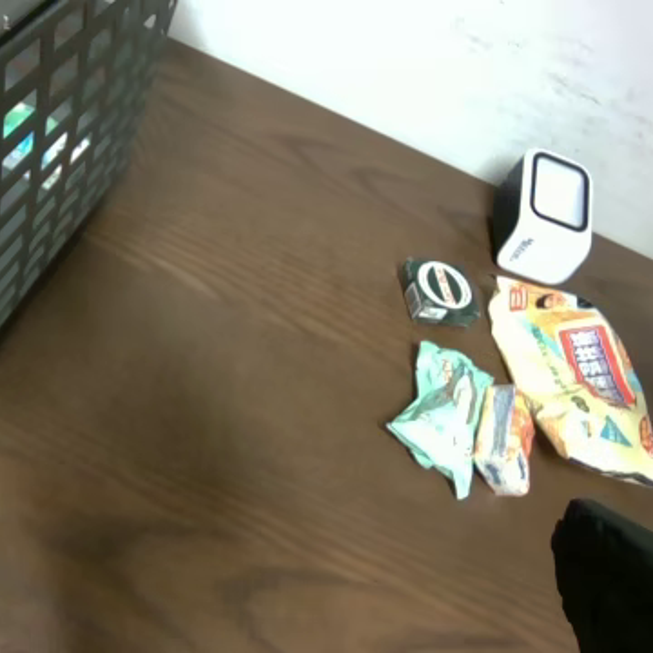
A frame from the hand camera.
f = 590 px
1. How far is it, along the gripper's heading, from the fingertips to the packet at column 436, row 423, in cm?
29.7 cm
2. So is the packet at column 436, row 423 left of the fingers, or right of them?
Right
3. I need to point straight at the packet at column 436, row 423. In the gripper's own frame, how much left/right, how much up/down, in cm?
Right 12.9 cm; down 18.9 cm
